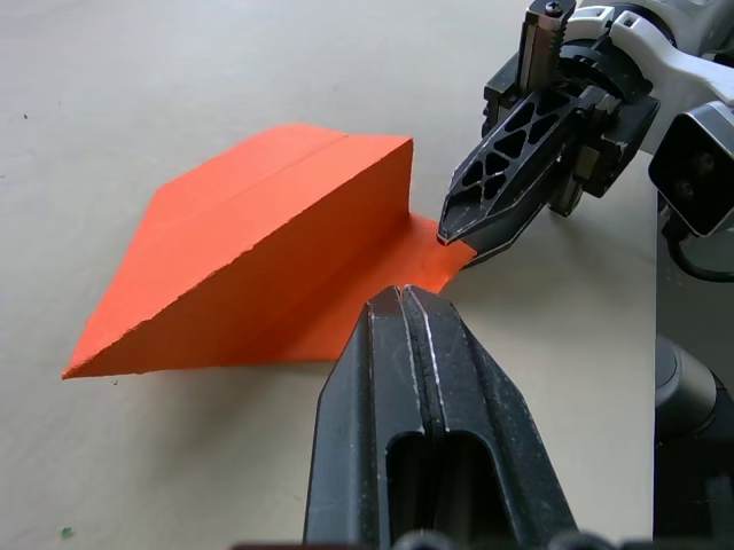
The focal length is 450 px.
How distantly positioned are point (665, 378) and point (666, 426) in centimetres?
3.6

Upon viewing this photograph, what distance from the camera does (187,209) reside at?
158mm

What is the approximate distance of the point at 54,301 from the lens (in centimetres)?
14.4

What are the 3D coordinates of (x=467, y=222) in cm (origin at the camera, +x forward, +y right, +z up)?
(17.4, 3.9, 1.9)

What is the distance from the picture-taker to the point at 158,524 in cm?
11.7

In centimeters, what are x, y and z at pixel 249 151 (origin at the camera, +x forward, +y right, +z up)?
(19.2, -5.0, 5.2)

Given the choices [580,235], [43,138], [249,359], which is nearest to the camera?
[249,359]

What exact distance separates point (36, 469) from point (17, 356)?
1.35 inches

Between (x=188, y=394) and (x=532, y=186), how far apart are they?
0.14 meters

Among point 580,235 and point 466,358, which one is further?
point 580,235

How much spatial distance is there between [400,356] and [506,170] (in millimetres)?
127

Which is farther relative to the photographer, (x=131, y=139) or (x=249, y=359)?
(x=131, y=139)

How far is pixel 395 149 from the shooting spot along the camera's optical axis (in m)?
0.16

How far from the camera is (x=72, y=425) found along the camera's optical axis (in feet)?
0.41

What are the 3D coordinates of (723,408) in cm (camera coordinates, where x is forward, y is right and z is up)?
(34.0, 27.2, -10.4)

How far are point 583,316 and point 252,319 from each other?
5.62 inches

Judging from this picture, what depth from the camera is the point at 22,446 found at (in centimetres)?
11.9

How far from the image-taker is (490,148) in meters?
0.18

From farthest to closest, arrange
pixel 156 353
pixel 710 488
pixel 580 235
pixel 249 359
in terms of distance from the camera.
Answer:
pixel 710 488
pixel 580 235
pixel 249 359
pixel 156 353

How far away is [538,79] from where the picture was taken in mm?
183

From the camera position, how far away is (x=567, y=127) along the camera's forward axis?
0.575ft

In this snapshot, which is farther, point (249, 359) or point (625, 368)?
point (625, 368)

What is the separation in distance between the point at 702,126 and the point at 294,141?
155 mm
